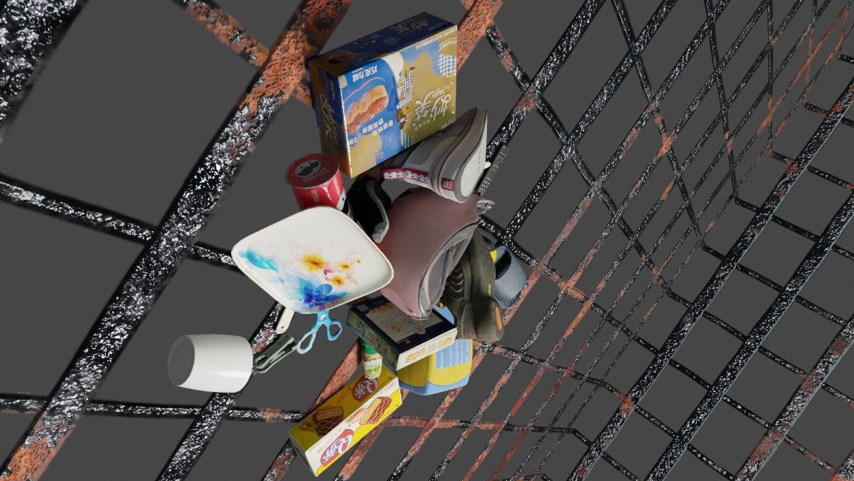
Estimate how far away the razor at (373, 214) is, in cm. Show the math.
Opposite edges: (374, 179), (374, 241)
True span across the line of sight: about 9.0 cm
Span in the image = 241 - 179 = 62 px
Focal length: about 610 px
Depth = focal length * true span / span in the image = 610 * 9.0 / 62 = 88.5 cm
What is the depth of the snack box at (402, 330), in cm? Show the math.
Opposite edges: (350, 327), (456, 328)
True span across the line of sight: about 19.2 cm
Span in the image = sqrt((456 - 350)^2 + (328 - 327)^2) = 106 px
Depth = focal length * true span / span in the image = 610 * 19.2 / 106 = 110.5 cm
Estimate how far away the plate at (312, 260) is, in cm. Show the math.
Opposite edges: (232, 250), (393, 274)
True span across the line of sight: about 22.9 cm
Span in the image = sqrt((393 - 232)^2 + (274 - 250)^2) = 163 px
Depth = focal length * true span / span in the image = 610 * 22.9 / 163 = 85.7 cm
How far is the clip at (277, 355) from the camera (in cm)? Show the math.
Opposite edges: (253, 369), (294, 338)
True span across the line of sight: about 8.4 cm
Span in the image = sqrt((294 - 253)^2 + (369 - 338)^2) = 51 px
Depth = focal length * true span / span in the image = 610 * 8.4 / 51 = 100.5 cm
